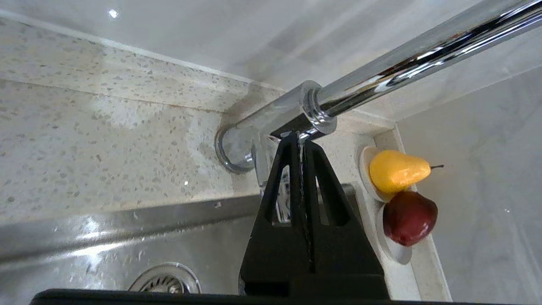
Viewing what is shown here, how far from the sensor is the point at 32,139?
0.566ft

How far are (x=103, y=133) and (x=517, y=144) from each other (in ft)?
1.908

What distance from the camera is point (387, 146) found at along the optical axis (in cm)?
58.3

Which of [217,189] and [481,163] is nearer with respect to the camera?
[217,189]

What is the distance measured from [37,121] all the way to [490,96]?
2.021ft

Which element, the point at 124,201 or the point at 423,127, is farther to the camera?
the point at 423,127

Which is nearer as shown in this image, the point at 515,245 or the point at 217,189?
the point at 217,189

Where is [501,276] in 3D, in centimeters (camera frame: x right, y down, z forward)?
(38.0, 19.8, 45.2)

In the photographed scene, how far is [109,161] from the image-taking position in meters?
0.202

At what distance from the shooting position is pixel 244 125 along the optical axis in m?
0.261

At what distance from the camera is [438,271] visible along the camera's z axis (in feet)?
1.663

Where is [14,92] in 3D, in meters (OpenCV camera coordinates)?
(-0.162, -0.041, 0.173)

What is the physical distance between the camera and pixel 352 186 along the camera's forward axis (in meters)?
0.489

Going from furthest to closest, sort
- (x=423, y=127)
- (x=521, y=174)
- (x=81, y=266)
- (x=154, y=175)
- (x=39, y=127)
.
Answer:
1. (x=423, y=127)
2. (x=521, y=174)
3. (x=81, y=266)
4. (x=154, y=175)
5. (x=39, y=127)

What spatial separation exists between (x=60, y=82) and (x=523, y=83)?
61.7 cm

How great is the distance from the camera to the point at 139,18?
179 millimetres

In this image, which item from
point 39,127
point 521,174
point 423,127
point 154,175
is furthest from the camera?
point 423,127

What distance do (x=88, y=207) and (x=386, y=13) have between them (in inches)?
10.84

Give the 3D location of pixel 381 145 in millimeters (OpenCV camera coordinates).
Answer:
(234, -24, 585)

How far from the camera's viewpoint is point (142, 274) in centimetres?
38.1

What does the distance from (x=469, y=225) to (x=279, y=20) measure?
49.7 cm

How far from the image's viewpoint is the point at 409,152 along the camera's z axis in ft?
1.861

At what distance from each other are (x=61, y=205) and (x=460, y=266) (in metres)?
0.594
